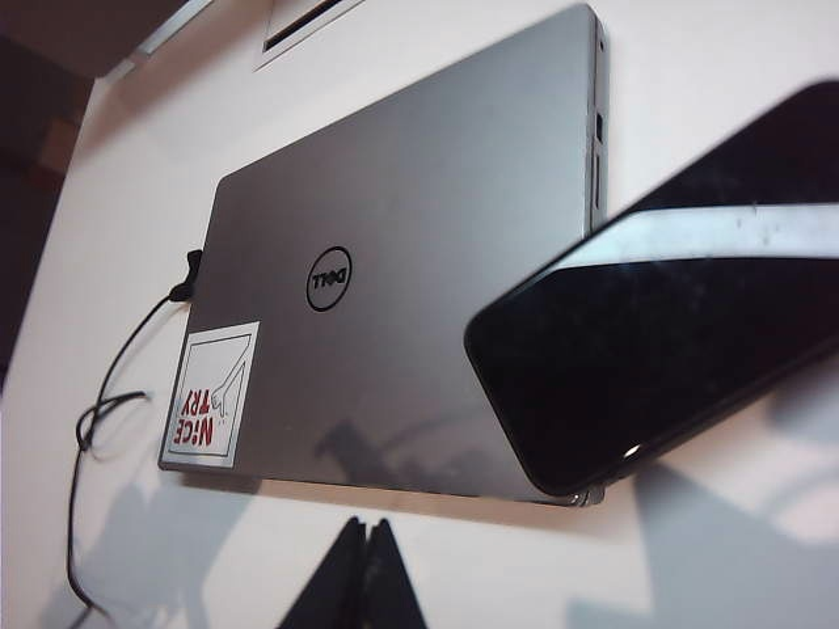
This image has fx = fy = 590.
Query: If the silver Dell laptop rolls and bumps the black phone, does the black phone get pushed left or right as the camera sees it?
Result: right
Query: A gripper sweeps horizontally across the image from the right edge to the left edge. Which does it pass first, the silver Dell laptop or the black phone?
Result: the black phone
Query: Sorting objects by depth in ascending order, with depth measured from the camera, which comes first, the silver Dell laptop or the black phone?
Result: the black phone
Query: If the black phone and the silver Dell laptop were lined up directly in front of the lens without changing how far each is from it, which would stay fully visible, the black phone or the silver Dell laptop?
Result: the black phone
